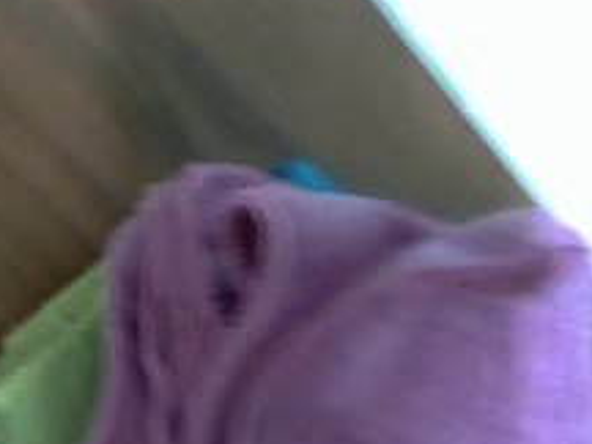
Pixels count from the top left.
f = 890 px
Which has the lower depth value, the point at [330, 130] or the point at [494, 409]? point at [494, 409]
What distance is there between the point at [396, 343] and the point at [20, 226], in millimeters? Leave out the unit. 127
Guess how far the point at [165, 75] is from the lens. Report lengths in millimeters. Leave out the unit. 294
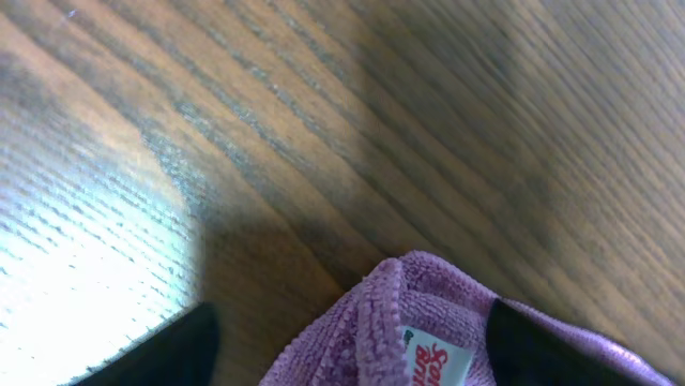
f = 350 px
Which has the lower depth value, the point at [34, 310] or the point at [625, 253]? point at [34, 310]
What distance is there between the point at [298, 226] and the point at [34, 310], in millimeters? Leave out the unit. 77
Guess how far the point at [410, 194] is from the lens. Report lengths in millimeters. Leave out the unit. 125
